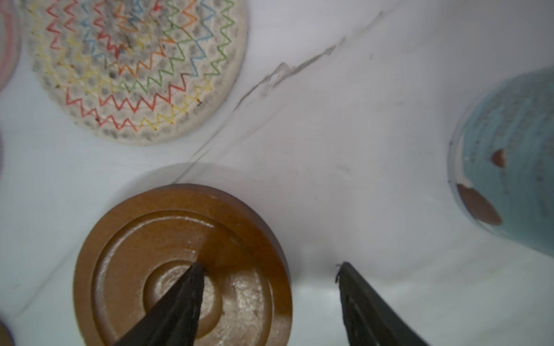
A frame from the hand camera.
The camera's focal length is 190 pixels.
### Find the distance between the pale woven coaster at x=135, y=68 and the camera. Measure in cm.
Roughly 9.1 centimetres.

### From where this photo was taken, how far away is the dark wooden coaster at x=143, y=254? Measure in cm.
Estimated at 9.4 centimetres.

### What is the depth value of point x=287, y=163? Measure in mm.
Roughly 96 millimetres from the viewpoint.

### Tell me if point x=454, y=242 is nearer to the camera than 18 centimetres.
Yes.

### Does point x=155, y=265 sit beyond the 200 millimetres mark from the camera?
No.

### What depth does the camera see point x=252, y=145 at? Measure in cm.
The camera is 9.6 centimetres from point x=252, y=145.

